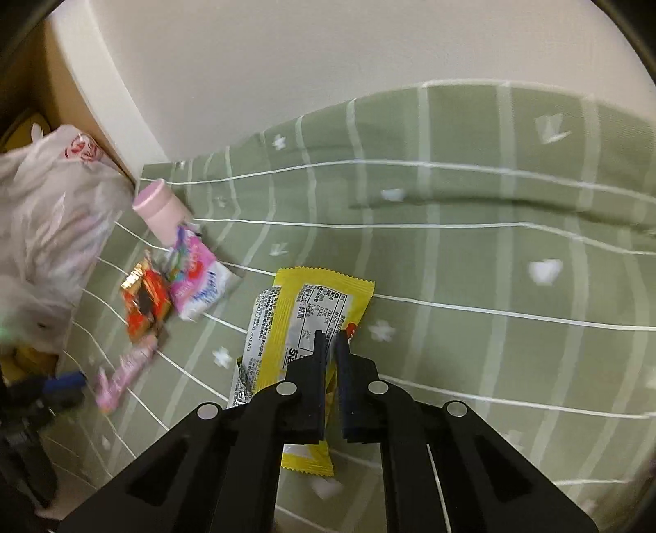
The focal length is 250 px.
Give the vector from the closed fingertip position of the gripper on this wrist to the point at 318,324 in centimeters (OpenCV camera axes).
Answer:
(-0.7, -0.9, 1.9)

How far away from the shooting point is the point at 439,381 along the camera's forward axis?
127 millimetres

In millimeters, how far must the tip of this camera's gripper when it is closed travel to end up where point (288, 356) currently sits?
32

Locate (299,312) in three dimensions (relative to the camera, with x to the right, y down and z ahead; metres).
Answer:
(-0.018, 0.021, 0.155)

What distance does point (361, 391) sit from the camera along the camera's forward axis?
0.084 metres

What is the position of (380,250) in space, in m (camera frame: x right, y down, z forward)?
(0.037, -0.020, 0.175)

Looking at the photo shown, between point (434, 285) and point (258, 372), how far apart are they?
0.126 meters

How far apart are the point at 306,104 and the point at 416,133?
0.304 feet

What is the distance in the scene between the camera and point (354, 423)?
7.2 centimetres

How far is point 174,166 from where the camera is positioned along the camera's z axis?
27.3 centimetres

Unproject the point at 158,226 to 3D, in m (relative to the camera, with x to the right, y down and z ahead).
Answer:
(-0.189, -0.057, 0.229)

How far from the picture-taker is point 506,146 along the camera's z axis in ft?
0.291

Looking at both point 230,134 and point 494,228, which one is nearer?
point 494,228

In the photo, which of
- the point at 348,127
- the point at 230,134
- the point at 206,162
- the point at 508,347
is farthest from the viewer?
the point at 206,162

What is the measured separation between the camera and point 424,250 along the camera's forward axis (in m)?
0.156

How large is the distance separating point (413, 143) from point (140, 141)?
1.077ft

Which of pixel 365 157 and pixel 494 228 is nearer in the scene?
pixel 494 228

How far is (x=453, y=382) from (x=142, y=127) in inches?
16.51

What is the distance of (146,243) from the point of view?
0.261 m

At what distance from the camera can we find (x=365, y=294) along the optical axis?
0.149 metres

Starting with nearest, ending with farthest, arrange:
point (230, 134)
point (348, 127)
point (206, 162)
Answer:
point (348, 127) < point (230, 134) < point (206, 162)

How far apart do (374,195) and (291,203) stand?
8.3 centimetres

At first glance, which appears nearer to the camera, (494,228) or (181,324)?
(494,228)

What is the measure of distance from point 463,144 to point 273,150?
15.8 centimetres

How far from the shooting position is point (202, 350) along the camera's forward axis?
18.4 cm

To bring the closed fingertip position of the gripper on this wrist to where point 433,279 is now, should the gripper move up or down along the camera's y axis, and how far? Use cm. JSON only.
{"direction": "up", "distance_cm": 3.5}

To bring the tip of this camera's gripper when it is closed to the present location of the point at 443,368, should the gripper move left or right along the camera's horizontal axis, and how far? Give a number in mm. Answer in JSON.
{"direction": "right", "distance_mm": 66}
